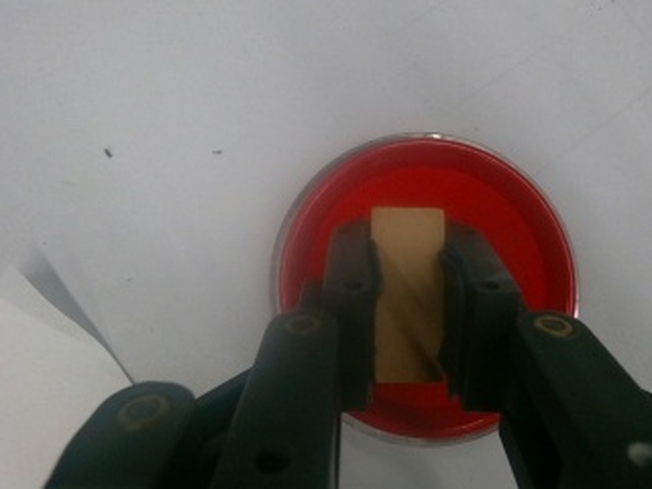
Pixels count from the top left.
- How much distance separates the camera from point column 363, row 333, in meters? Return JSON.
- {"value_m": 0.077}
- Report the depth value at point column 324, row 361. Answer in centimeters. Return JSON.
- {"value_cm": 6.5}
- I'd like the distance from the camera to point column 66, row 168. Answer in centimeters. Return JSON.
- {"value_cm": 13.3}
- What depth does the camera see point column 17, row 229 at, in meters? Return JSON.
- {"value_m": 0.131}
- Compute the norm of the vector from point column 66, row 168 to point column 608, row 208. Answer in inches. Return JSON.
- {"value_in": 6.3}
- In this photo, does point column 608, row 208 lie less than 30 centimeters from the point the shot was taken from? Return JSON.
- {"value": true}
